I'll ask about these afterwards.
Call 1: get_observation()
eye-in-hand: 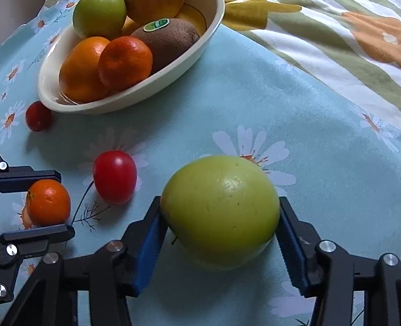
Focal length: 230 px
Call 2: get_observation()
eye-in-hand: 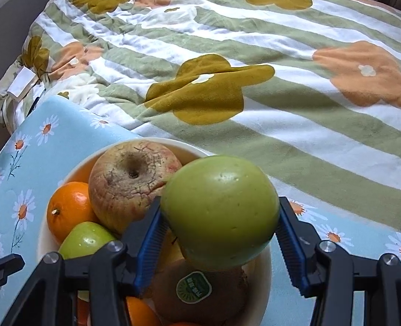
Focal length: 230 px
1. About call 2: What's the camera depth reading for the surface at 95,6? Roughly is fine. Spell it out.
eight hundred four millimetres
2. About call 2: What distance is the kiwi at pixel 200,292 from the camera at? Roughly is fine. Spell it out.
one hundred seventeen millimetres
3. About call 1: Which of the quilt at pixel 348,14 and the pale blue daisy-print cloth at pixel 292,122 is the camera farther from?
the quilt
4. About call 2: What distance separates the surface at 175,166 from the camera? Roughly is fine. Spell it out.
one hundred fifty millimetres
